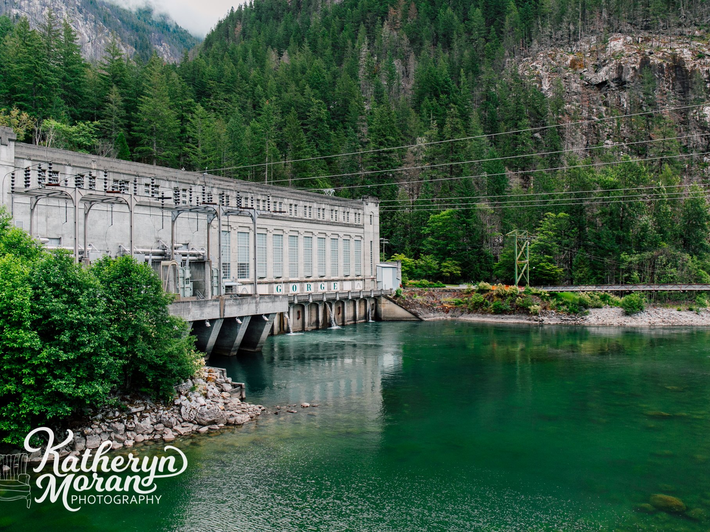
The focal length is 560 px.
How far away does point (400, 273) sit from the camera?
2792 inches

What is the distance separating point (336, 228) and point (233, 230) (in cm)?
1529

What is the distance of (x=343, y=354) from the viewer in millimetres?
41640

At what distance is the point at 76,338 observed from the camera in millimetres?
20629

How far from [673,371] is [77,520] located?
32.8m

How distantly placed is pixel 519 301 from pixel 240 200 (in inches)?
1293

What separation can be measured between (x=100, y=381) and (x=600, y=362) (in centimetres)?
3085

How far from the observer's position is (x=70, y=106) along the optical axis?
77.9 m

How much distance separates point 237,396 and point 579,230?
206ft

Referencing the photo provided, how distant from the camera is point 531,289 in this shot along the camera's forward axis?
63848mm

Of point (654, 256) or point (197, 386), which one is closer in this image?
point (197, 386)

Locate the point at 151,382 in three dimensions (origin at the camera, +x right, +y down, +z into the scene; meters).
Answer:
(-8.72, 4.99, 24.16)

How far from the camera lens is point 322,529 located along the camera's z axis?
616 inches

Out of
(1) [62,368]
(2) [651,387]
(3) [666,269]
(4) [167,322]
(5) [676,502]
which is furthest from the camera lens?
(3) [666,269]

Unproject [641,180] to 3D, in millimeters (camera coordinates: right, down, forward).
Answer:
(37751, -11265, 73541)

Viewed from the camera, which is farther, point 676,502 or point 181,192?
point 181,192

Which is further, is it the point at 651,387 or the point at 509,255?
the point at 509,255

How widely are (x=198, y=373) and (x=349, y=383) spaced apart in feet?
28.8

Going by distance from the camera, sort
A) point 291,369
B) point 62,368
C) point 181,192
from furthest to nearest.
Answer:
point 181,192
point 291,369
point 62,368

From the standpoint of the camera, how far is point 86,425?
21662 millimetres

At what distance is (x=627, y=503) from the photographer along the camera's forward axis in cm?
1667

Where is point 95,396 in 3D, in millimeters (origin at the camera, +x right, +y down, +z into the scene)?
(-9663, 4882, 21044)

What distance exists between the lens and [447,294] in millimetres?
67476
